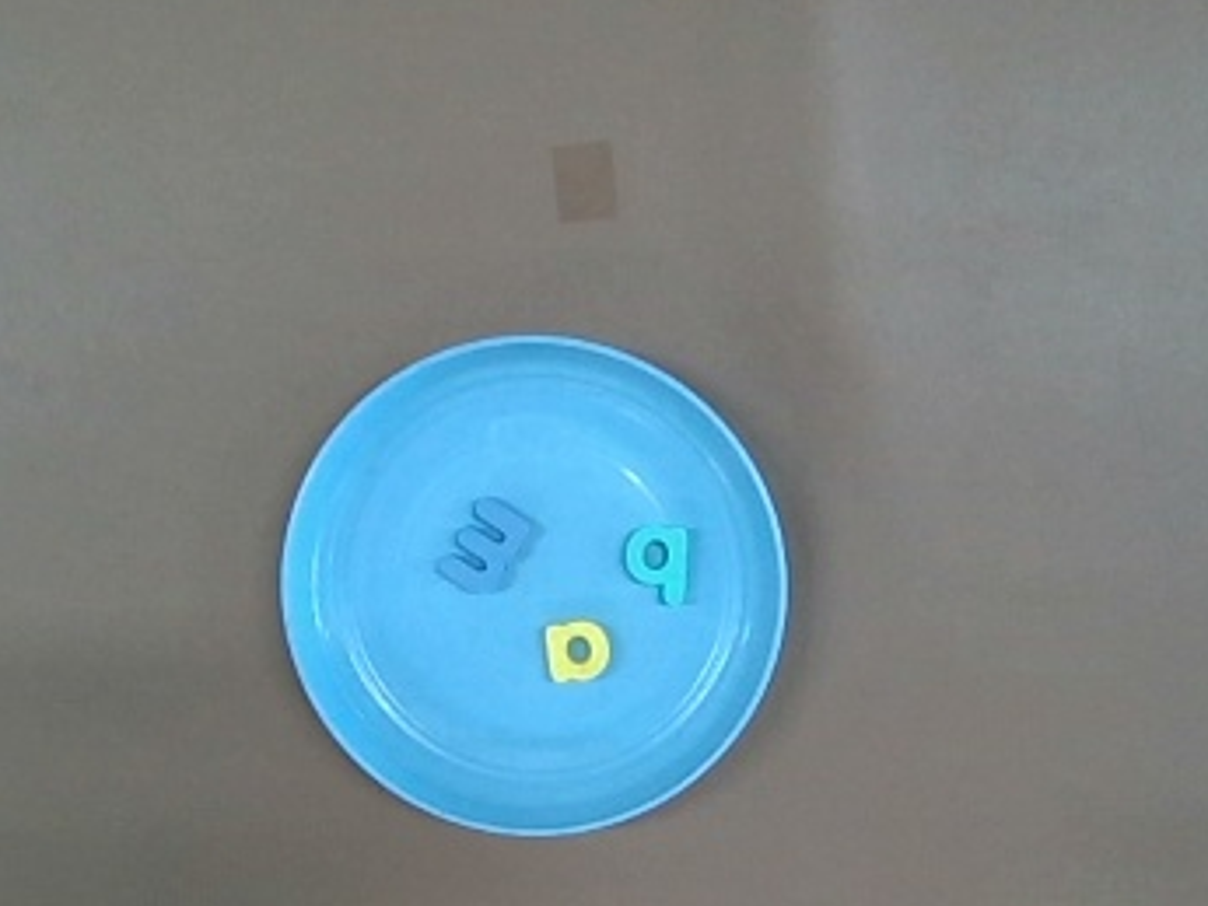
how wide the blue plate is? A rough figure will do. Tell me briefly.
Around 20 centimeters, I'd say.
